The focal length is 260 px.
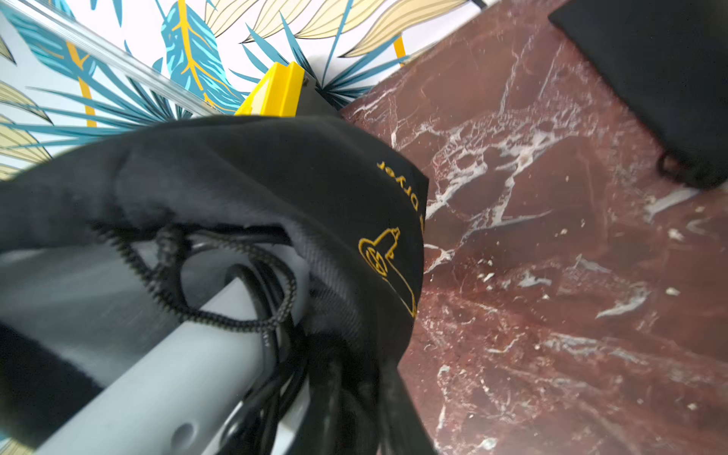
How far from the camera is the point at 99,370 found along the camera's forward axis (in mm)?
79

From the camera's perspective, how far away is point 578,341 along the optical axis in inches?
8.22

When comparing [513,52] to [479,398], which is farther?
[513,52]

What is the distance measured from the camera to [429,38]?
1.587ft

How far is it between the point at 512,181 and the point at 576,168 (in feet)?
0.183

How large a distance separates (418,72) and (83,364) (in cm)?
52.7

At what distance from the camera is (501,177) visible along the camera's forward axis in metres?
0.297

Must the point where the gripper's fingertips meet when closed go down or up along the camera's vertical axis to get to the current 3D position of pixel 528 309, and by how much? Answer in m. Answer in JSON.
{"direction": "down", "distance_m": 0.024}

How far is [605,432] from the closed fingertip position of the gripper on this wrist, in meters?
0.219

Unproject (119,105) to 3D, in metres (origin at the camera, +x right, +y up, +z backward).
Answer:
(-0.570, 0.264, -0.609)

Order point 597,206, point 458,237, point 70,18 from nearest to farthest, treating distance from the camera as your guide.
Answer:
1. point 597,206
2. point 458,237
3. point 70,18

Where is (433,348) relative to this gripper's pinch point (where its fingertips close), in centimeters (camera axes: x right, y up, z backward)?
(8.5, -8.0, -19.3)

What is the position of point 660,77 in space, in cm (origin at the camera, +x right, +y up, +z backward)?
(26.1, 11.7, -21.9)

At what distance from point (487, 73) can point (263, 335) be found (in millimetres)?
418

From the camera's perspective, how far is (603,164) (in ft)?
0.770

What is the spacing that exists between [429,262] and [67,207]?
1.028ft

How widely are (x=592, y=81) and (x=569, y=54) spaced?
48 mm

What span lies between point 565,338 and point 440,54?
42.7 centimetres

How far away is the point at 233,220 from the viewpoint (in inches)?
2.90

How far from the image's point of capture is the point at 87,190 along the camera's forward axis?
6.2 cm

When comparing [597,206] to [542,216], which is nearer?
[597,206]

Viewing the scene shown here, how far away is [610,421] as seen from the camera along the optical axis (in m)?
0.184

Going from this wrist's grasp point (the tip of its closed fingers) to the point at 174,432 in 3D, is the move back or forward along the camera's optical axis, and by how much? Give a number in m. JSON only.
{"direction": "back", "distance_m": 0.031}

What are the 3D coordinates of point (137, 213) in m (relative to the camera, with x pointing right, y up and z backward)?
(-0.058, 0.002, -0.067)

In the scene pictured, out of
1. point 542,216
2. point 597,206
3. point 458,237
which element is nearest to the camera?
point 597,206

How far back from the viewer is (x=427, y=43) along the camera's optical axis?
491 millimetres

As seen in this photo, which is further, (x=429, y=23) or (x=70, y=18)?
(x=70, y=18)
